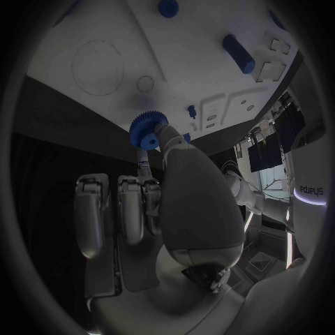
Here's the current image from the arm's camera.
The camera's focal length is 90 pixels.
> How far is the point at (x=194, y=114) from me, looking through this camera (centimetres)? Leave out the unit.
16.7
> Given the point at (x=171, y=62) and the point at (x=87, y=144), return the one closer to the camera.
point at (x=171, y=62)
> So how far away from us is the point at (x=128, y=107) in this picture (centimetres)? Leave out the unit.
13.5
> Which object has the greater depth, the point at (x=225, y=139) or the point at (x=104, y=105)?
point at (x=225, y=139)
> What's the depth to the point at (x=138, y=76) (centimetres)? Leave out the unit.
9.3
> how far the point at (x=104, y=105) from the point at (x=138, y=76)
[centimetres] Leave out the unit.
6.3
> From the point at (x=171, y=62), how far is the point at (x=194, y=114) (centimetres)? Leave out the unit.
10.3
